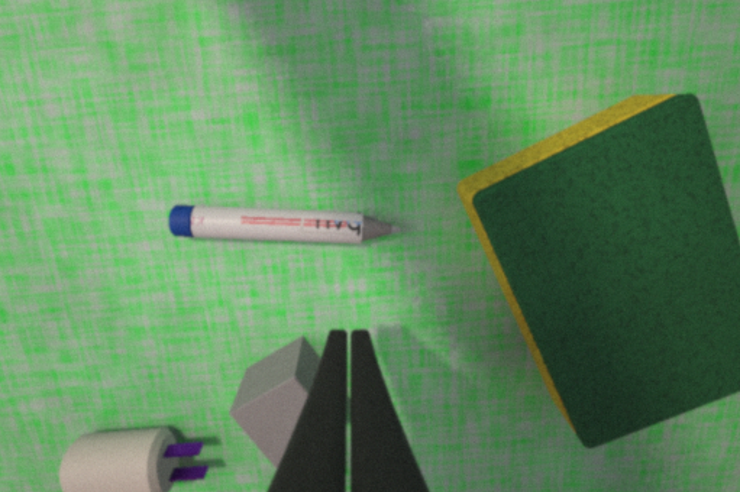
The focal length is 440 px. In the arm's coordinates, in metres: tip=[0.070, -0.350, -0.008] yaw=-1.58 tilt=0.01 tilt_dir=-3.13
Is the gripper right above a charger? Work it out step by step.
Charger: pixel (125, 466)
Where the gripper would land: (349, 280)
Error right in the image: about -0.091 m
Error up in the image: about -0.073 m
Image right, in the arm's axes = (cos(yaw), sin(yaw)) = (cos(-1.58), sin(-1.58)) = (-0.009, -1.000)
Image up, in the arm's axes = (-sin(yaw), cos(yaw)) = (1.000, -0.009)
Move = error right * image right + error up * image up = -0.091 * (-0.009, -1.000) + (-0.073) * (1.000, -0.009) = (-0.072, 0.092) m
Target = tip + move = (0.070, -0.350) + (-0.072, 0.092) = (-0.002, -0.258) m
Length of the move = sqrt((-0.072)^2 + 0.092^2) = 0.117 m
Lined up (within 0.02 m)? 0.117 >= 0.02, so no
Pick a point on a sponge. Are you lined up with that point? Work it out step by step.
Sponge: pixel (623, 266)
Where the gripper would land: (349, 280)
Error right in the image: about 0.093 m
Error up in the image: about 0.019 m
Image right, in the arm's axes = (cos(yaw), sin(yaw)) = (cos(-1.58), sin(-1.58)) = (-0.009, -1.000)
Image up, in the arm's axes = (-sin(yaw), cos(yaw)) = (1.000, -0.009)
Move = error right * image right + error up * image up = 0.093 * (-0.009, -1.000) + 0.019 * (1.000, -0.009) = (0.018, -0.093) m
Target = tip + move = (0.070, -0.350) + (0.018, -0.093) = (0.088, -0.443) m
Length of the move = sqrt(0.018^2 + (-0.093)^2) = 0.095 m
Lined up (within 0.02 m)? 0.095 >= 0.02, so no
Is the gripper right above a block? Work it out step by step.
Block: pixel (275, 397)
Where the gripper would land: (349, 280)
Error right in the image: about -0.027 m
Error up in the image: about -0.033 m
Image right, in the arm's axes = (cos(yaw), sin(yaw)) = (cos(-1.58), sin(-1.58)) = (-0.009, -1.000)
Image up, in the arm's axes = (-sin(yaw), cos(yaw)) = (1.000, -0.009)
Move = error right * image right + error up * image up = -0.027 * (-0.009, -1.000) + (-0.033) * (1.000, -0.009) = (-0.033, 0.027) m
Target = tip + move = (0.070, -0.350) + (-0.033, 0.027) = (0.037, -0.323) m
Length of the move = sqrt((-0.033)^2 + 0.027^2) = 0.043 m
Lined up (within 0.02 m)? 0.043 >= 0.02, so no
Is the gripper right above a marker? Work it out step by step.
Marker: pixel (275, 225)
Where the gripper would land: (349, 280)
Error right in the image: about -0.027 m
Error up in the image: about 0.028 m
Image right, in the arm's axes = (cos(yaw), sin(yaw)) = (cos(-1.58), sin(-1.58)) = (-0.009, -1.000)
Image up, in the arm's axes = (-sin(yaw), cos(yaw)) = (1.000, -0.009)
Move = error right * image right + error up * image up = -0.027 * (-0.009, -1.000) + 0.028 * (1.000, -0.009) = (0.028, 0.027) m
Target = tip + move = (0.070, -0.350) + (0.028, 0.027) = (0.098, -0.323) m
Length of the move = sqrt(0.028^2 + 0.027^2) = 0.039 m
Lined up (within 0.02 m)? 0.039 >= 0.02, so no
